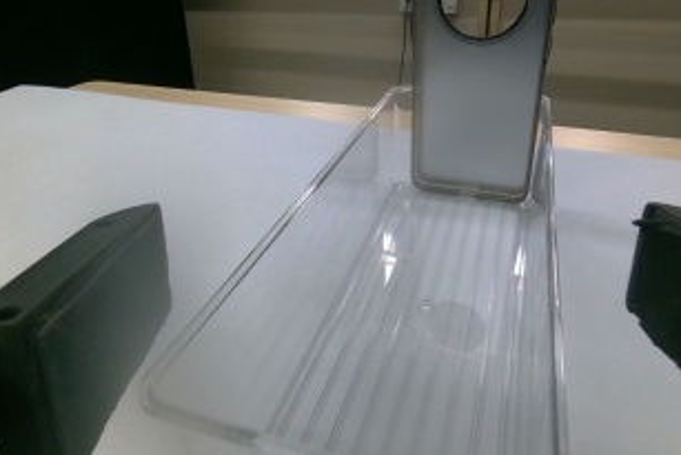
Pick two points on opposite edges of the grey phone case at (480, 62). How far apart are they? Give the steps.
Actual size ≈ 7.8 cm
Edge pixels: (413, 62), (546, 62)
Size in pixels = 546 - 413 = 133 px
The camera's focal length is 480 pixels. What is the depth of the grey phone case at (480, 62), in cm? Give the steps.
Distance = focal length · actual size / size in pixels = 480 · 7.8 / 133 = 28.2 cm
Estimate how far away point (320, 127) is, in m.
0.456
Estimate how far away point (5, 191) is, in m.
0.367
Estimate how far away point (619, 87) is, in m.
1.357
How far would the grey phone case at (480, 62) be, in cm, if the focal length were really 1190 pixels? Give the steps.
Distance = focal length · actual size / size in pixels = 1190 · 7.8 / 133 = 69.8 cm
